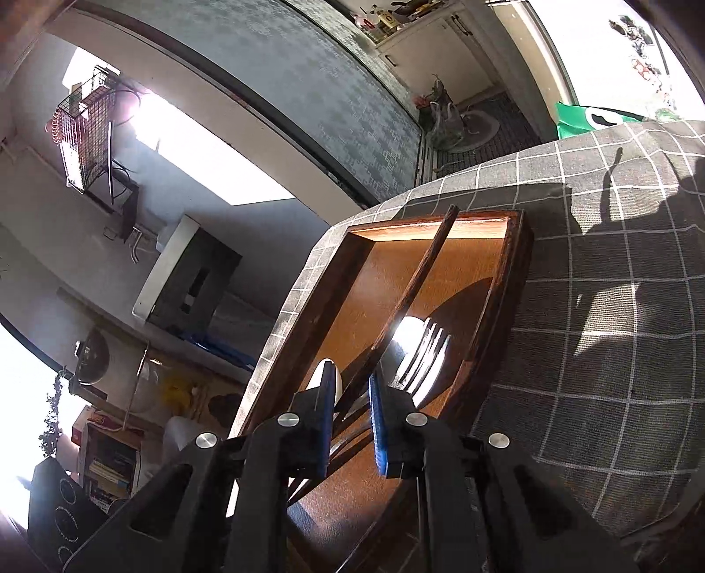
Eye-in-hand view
Which one is deeper in the image, point <132, 199> or the fork at <425, 353>? It may not be in the frame, in which case answer "none".
Point <132, 199>
Along the viewing direction, how far away is point <215, 130>?
44.8 cm
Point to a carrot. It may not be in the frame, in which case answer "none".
none
